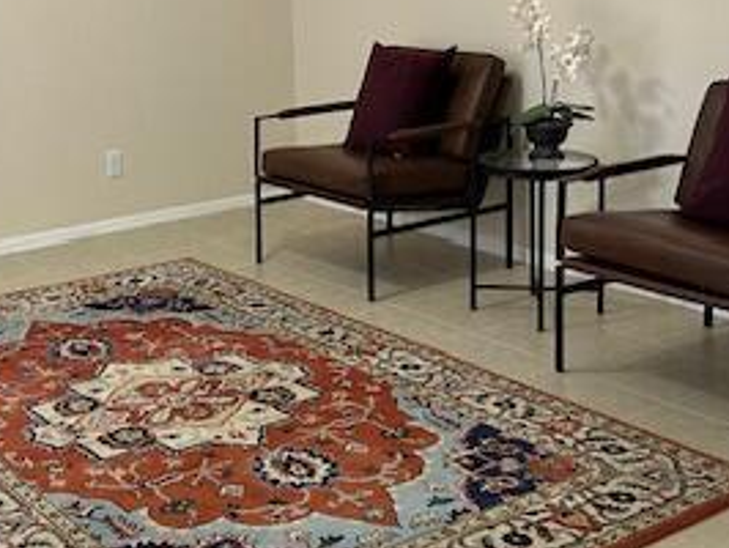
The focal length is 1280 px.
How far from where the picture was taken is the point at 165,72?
6.01m

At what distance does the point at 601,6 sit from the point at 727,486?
2.15 m

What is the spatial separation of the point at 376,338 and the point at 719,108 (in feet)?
4.56

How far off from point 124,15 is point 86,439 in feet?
8.94

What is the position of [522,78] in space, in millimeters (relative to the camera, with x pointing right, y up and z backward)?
(644, 808, -5298)

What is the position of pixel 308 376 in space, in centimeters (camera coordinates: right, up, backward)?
(-18, -33, -415)

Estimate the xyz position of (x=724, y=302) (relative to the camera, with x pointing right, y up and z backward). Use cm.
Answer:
(100, -7, -372)

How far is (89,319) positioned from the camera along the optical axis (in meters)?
4.69

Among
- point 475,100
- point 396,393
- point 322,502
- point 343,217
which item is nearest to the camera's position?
point 322,502

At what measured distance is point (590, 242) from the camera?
4059mm

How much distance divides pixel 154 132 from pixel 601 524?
343cm

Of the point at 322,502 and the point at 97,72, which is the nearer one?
the point at 322,502

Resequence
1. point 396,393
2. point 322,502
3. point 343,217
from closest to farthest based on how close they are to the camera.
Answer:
1. point 322,502
2. point 396,393
3. point 343,217

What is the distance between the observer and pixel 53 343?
4426 mm

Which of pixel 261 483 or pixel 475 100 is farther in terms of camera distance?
pixel 475 100

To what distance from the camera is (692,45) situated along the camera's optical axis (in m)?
4.67

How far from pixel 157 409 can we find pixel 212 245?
194cm

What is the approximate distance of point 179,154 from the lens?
6139 mm

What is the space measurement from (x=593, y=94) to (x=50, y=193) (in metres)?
2.44

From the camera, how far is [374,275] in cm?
509

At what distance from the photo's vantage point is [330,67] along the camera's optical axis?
629 centimetres

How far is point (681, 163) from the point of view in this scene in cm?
451
